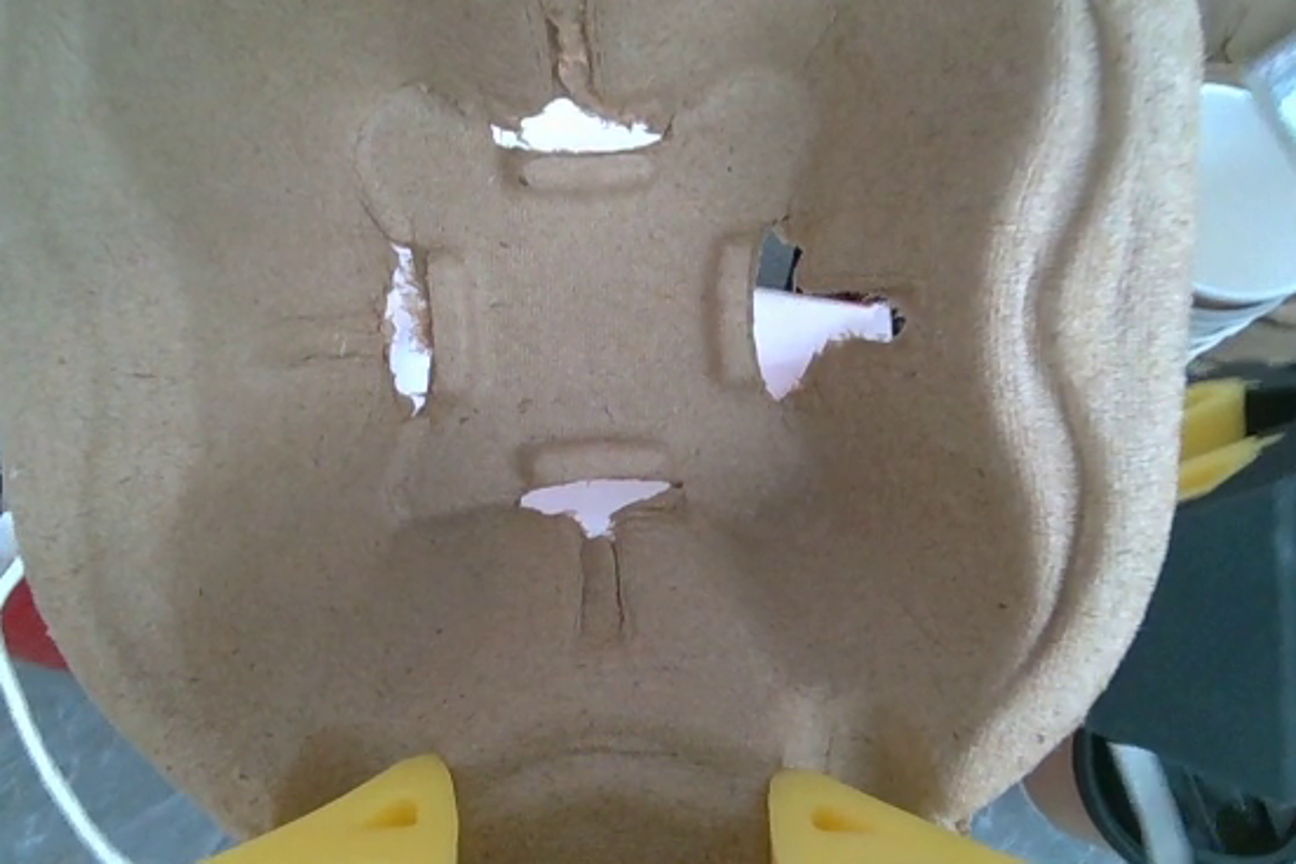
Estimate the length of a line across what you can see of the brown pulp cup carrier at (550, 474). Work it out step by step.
Real size: about 10.3 cm
Edge pixels: (5, 474), (1175, 474)
Apparent size = 1175 - 5 = 1170 px
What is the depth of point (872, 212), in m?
0.096
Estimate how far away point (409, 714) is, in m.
0.093
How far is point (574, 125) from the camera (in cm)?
10.7
